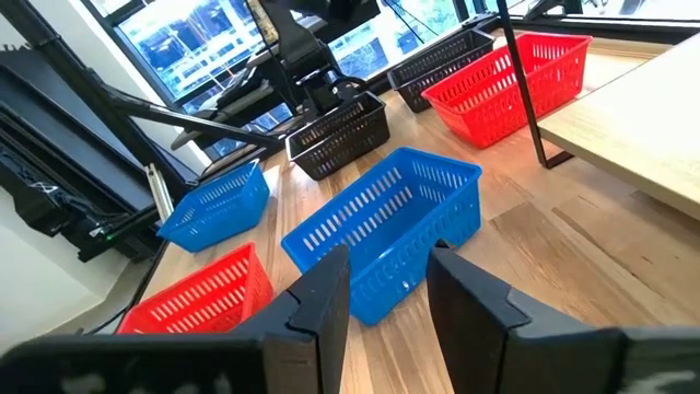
- what's the forward distance to the blue basket @ [382, 229] from the fingertips along the approach axis
(Unit: millimeters) Format: JSON
- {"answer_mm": 236}
